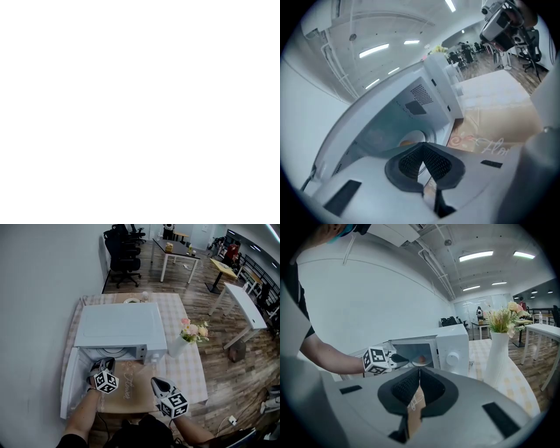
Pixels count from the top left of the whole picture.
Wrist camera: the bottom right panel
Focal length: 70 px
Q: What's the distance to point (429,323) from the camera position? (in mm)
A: Maybe 1628 mm.
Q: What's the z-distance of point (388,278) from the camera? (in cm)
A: 78.9 cm.
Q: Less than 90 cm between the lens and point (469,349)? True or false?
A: True.
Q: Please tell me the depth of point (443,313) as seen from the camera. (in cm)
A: It's about 271.9 cm away.
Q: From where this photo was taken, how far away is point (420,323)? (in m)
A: The camera is 1.347 m from point (420,323).
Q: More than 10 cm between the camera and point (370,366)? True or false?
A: True.
